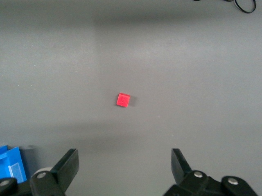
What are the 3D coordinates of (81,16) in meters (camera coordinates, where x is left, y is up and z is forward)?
(0.164, 0.268, 0.508)

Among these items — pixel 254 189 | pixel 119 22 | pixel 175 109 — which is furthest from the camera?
pixel 254 189

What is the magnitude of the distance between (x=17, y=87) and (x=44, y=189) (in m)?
0.577

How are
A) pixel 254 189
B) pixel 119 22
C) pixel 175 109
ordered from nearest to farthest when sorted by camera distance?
pixel 119 22
pixel 175 109
pixel 254 189

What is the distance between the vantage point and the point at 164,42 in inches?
20.54

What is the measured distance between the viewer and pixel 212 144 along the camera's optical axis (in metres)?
0.575

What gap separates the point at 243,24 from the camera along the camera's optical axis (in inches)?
20.28

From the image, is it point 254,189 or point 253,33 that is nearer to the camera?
point 253,33

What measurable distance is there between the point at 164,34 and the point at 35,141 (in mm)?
588

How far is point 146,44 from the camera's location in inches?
20.57

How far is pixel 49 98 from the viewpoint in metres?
0.546

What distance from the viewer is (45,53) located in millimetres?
525

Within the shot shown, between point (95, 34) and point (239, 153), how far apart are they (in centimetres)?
66.5

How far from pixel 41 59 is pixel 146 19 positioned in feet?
1.223

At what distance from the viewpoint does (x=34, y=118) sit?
556mm

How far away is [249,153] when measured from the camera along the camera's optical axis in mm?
581

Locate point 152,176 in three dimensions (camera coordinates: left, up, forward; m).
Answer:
(-0.077, -0.296, 0.593)

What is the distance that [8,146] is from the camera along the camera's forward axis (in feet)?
1.875

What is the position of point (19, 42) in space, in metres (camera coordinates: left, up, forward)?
(0.374, 0.187, 0.518)

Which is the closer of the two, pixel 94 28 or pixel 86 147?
pixel 94 28

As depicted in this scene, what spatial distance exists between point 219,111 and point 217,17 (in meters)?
0.318

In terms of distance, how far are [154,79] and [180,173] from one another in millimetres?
441

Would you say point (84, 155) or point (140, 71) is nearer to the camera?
point (140, 71)
